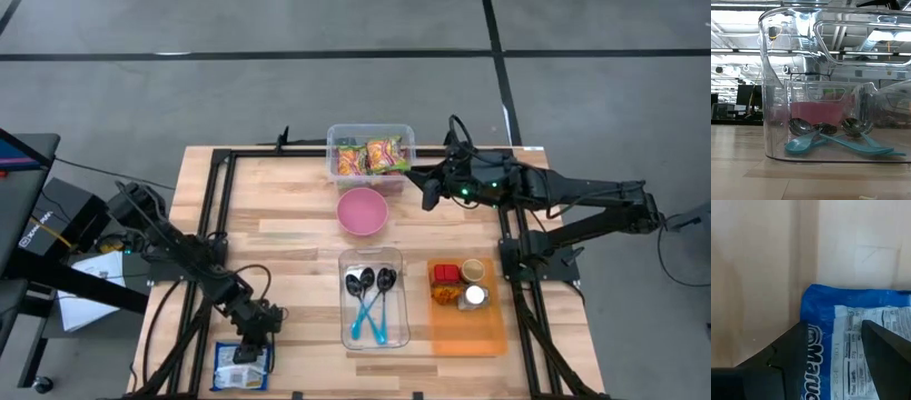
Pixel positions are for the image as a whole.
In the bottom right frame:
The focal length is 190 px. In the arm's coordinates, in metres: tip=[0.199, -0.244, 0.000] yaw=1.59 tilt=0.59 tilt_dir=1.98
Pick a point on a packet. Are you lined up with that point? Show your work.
Packet: pixel (900, 321)
Spot straight below the gripper: (837, 328)
Gap right in the image: about 0.036 m
Gap up in the image: about 0.002 m
Image right, in the arm's axes = (cos(yaw), sin(yaw)) = (cos(1.59), sin(1.59)) = (-0.019, 1.000)
Image up, in the arm's axes = (-sin(yaw), cos(yaw)) = (-1.000, -0.019)
Move = gap right * image right + gap up * image up = 0.036 * (-0.019, 1.000) + 0.002 * (-1.000, -0.019) = (-0.003, 0.036) m
Goal = tip + move = (0.199, -0.244) + (-0.003, 0.036) = (0.196, -0.208) m
Distance to move = sqrt((-0.003)^2 + 0.036^2) = 0.036 m
Lined up (within 0.02 m)? 0.036 >= 0.02, so no
